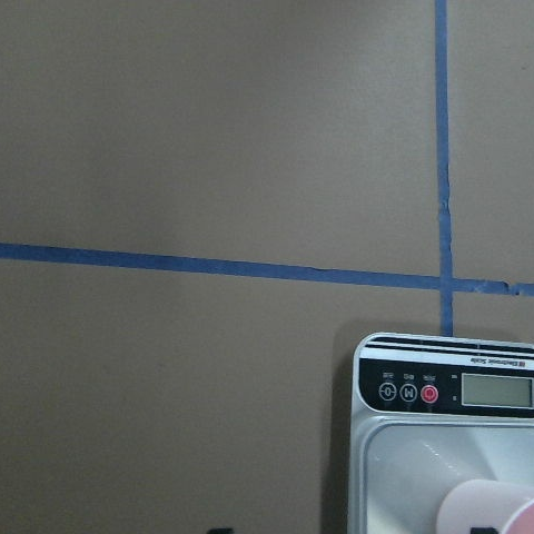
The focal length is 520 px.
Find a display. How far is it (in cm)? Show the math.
Location: (484, 389)
Edges: (497, 405), (498, 375)
Apparent size = √((498 − 497)² + (405 − 375)²) = 30 px
True size ≈ 2.1 cm
Distance = focal length × true size ÷ apparent size = 520 × 2.1 ÷ 30 = 36.4 cm
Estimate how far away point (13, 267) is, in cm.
33.5
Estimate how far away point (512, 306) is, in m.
0.396
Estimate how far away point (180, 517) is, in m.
0.330
